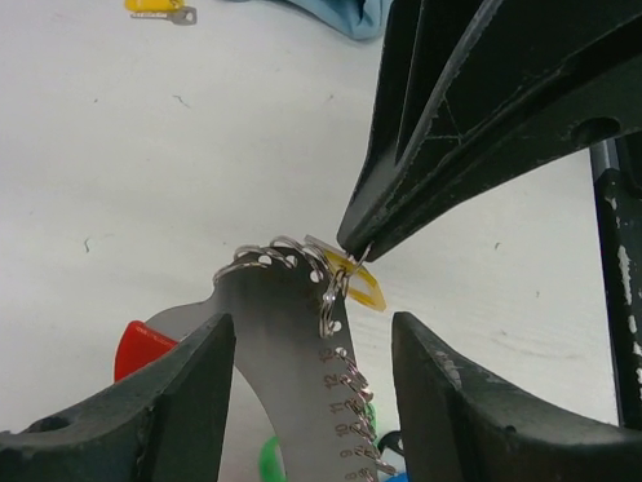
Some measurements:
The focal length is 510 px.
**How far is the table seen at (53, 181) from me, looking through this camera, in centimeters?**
I'd say 30.6 centimeters.

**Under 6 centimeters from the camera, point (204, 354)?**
no

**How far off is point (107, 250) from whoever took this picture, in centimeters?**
Roughly 28.2 centimeters.

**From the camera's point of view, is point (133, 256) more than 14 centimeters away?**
yes

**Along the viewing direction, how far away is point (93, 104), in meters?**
Roughly 0.351 meters from the viewpoint.

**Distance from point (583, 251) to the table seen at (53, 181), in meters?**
~0.340 meters

